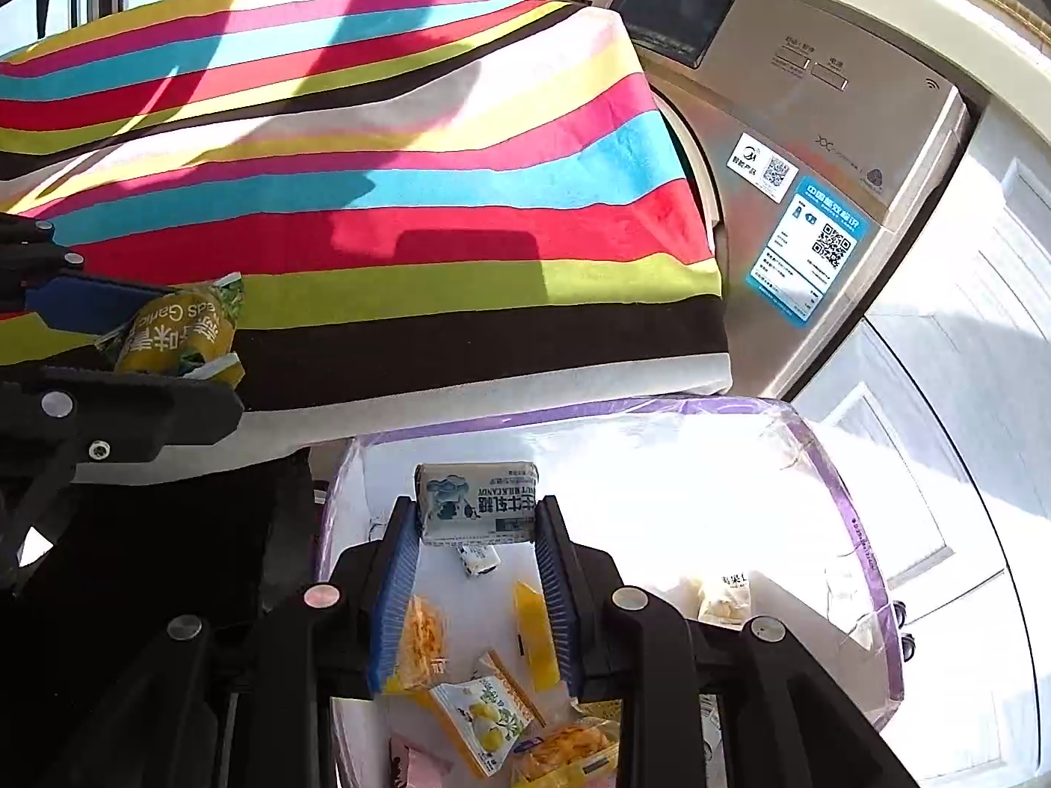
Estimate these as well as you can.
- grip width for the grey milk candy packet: 1.2 inches
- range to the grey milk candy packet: 4.5 inches
